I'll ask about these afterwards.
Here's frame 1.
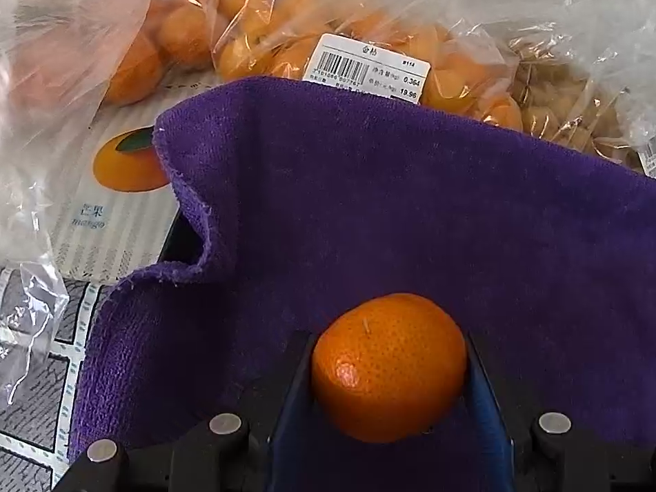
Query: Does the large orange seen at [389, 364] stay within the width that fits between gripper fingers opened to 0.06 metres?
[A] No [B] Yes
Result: B
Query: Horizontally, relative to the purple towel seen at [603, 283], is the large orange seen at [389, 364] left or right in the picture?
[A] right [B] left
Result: B
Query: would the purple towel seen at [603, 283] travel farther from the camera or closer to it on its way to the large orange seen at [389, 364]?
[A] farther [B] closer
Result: B
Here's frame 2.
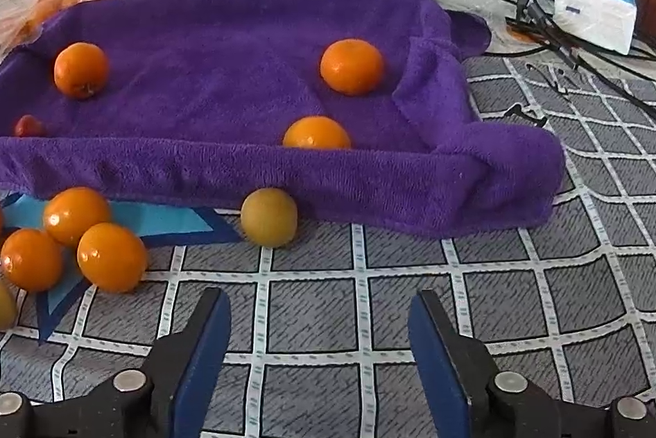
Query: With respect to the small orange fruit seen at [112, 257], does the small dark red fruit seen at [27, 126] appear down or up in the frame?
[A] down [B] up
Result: B
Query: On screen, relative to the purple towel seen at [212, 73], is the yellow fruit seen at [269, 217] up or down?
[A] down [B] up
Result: A
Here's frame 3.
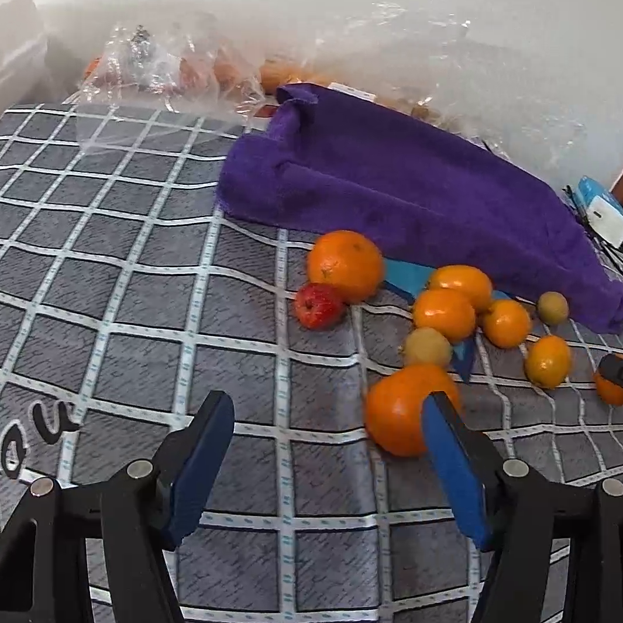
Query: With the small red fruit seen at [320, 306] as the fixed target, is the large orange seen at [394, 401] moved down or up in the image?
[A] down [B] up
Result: B
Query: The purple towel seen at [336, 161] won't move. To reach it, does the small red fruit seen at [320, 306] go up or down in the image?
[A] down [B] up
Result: B
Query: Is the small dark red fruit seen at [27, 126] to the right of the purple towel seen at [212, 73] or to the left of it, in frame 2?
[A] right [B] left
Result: B
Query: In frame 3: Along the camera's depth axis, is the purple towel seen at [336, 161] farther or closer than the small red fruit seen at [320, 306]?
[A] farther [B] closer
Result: A
